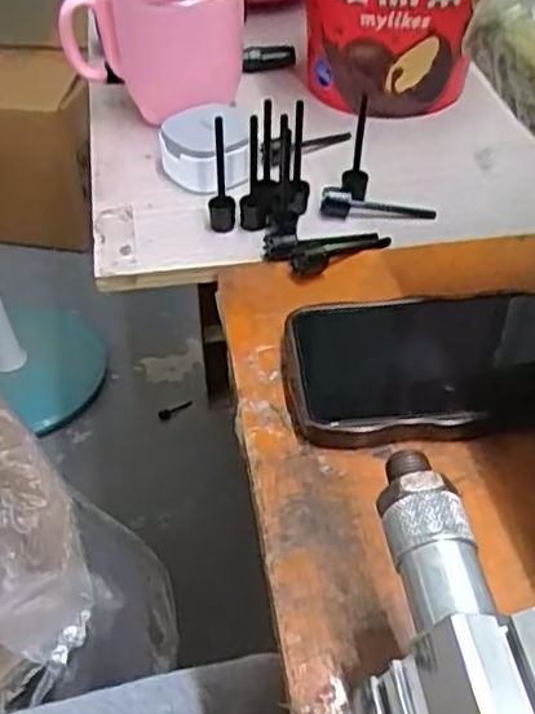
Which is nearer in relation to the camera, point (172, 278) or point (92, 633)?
point (172, 278)

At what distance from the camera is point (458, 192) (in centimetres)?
48.7

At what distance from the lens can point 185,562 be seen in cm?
114.1

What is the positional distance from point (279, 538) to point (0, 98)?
128.1 cm

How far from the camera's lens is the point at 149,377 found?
1354mm

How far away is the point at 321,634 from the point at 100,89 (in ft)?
1.36

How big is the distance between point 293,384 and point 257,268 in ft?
0.32

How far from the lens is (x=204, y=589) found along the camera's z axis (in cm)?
113.1

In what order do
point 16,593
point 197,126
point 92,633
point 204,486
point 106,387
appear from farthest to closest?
point 106,387 > point 204,486 > point 16,593 > point 92,633 > point 197,126

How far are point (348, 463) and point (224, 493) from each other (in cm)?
85.8

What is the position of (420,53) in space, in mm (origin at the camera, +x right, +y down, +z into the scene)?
(93, -184, 512)

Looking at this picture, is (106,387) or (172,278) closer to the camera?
(172,278)

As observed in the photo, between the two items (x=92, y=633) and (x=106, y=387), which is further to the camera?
(x=106, y=387)

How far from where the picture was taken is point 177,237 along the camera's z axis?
450mm

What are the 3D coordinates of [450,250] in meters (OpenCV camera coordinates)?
(0.096, -0.055, 0.434)

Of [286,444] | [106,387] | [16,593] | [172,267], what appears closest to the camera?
[286,444]

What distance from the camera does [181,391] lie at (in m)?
1.32

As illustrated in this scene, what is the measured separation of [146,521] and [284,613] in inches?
35.56

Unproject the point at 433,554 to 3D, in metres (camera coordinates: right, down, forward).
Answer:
(0.045, 0.054, 0.216)

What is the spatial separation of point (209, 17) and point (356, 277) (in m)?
0.19

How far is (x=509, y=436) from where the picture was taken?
13.28 inches

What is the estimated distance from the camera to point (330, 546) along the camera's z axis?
0.30m

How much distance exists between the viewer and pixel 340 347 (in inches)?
14.49
